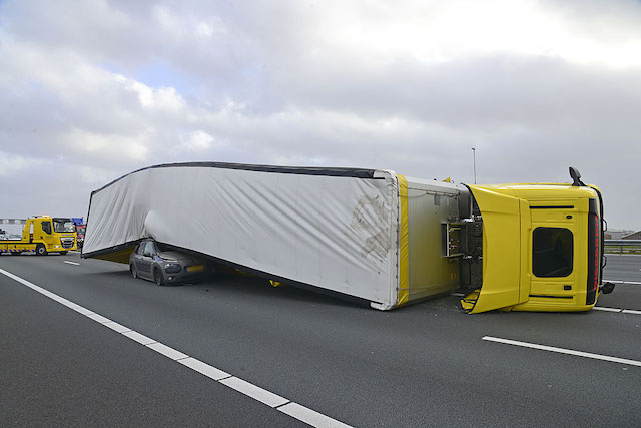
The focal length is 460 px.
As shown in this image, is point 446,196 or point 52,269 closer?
point 446,196

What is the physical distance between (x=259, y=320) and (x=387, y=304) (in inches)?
90.3

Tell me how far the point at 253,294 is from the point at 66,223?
26532mm

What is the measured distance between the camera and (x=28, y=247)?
3072 centimetres

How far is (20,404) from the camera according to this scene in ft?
13.9

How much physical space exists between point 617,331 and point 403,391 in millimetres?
4164

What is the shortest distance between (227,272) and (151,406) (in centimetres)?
983

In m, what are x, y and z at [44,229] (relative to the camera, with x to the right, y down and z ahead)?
(-18.46, 1.01, 30.77)

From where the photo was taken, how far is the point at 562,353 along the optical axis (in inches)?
221

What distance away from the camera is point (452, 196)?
402 inches

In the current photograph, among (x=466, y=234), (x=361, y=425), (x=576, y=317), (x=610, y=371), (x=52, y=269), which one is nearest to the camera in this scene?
(x=361, y=425)

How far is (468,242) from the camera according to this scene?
987 cm

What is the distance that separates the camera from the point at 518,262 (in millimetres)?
7863

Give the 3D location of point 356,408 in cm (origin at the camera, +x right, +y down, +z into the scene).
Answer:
(31, 170, 402)

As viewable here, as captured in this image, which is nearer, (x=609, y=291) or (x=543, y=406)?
(x=543, y=406)

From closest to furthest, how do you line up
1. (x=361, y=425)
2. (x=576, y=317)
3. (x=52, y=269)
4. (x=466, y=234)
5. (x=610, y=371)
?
1. (x=361, y=425)
2. (x=610, y=371)
3. (x=576, y=317)
4. (x=466, y=234)
5. (x=52, y=269)

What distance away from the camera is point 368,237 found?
8547 mm

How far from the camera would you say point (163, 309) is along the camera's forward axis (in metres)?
9.05

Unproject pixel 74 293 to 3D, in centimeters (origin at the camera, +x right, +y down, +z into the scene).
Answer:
(-621, 200, 1162)

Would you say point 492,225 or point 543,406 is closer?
point 543,406

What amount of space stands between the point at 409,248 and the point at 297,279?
2430 mm

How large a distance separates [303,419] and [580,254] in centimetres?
602

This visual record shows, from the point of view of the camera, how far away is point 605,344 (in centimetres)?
599
